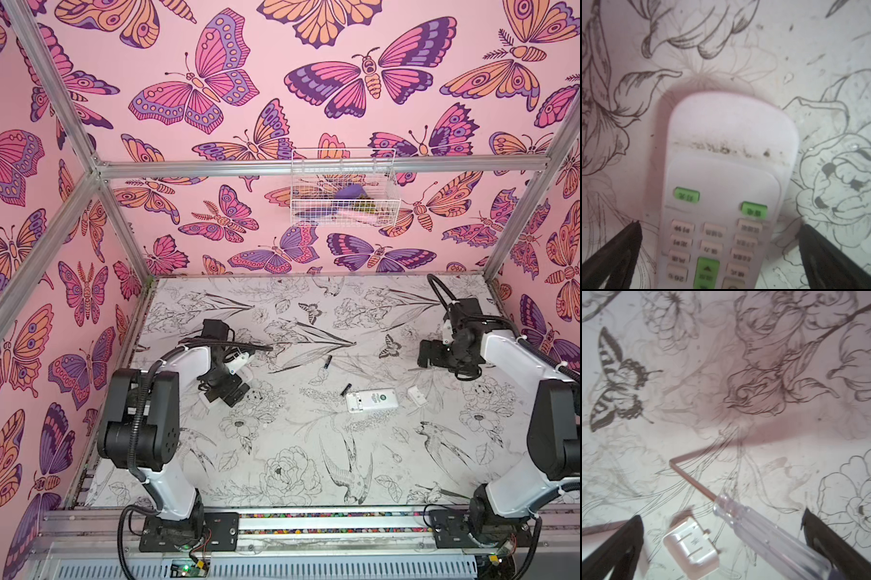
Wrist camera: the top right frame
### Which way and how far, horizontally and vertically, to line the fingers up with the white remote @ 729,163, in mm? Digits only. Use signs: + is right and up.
5, 49

